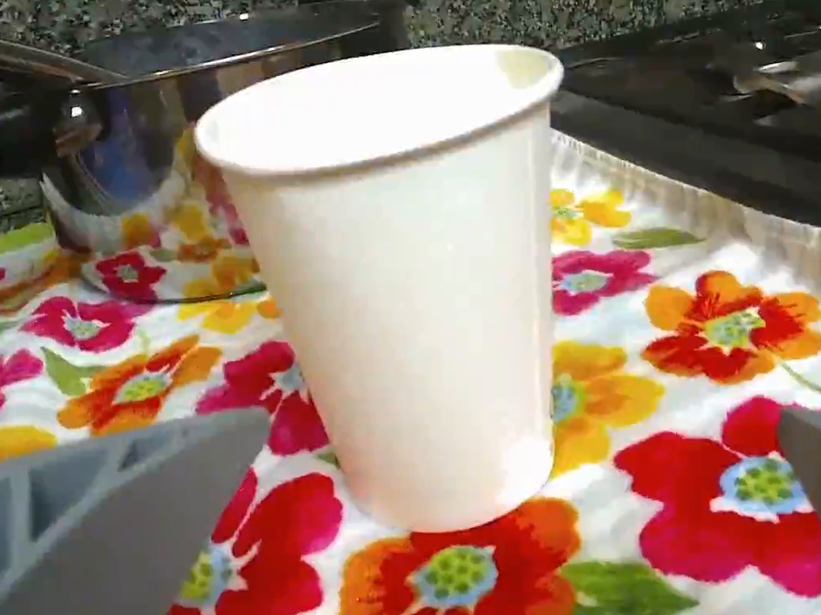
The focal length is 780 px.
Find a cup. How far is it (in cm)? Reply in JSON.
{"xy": [388, 180], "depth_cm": 14.7}
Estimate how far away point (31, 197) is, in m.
0.527
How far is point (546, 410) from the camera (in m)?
0.200
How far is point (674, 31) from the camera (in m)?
0.657
